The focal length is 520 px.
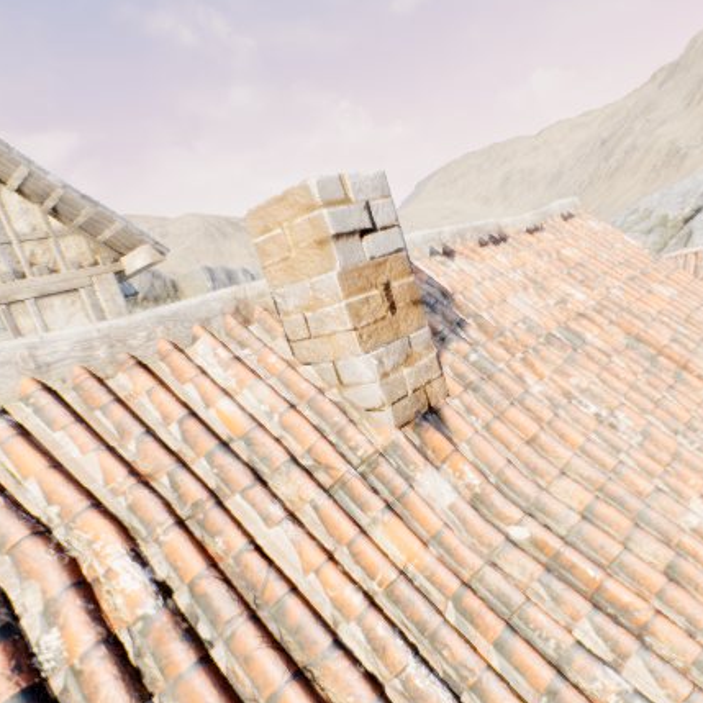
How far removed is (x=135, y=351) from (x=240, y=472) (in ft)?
2.71

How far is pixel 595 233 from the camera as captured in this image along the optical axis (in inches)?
226

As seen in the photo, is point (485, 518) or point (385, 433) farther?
point (385, 433)

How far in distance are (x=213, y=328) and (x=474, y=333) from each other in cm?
159

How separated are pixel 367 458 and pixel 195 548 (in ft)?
2.66

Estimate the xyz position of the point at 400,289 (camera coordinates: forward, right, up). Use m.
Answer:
(2.66, 0.26, 0.31)

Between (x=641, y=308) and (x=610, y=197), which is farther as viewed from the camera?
(x=610, y=197)

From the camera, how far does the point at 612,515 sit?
94.0 inches

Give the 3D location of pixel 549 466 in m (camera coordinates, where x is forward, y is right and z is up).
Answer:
(2.53, 1.01, -0.58)

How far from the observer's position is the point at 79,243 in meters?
7.98

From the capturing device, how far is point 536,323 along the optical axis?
144 inches

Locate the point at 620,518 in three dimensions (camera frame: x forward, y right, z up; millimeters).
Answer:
(2375, 1314, -816)

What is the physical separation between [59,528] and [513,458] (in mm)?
1943

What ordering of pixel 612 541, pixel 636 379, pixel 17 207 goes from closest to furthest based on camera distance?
pixel 612 541 → pixel 636 379 → pixel 17 207

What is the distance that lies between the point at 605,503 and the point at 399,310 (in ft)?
4.60

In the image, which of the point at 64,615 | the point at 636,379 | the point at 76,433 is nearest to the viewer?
the point at 64,615

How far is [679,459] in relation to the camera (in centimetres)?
297

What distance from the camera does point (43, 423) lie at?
2.12 meters

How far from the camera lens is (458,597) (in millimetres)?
1887

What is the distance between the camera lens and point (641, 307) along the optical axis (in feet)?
14.7

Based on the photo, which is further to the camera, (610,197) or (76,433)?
(610,197)

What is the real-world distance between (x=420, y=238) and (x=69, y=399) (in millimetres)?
2656

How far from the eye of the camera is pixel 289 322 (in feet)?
8.90
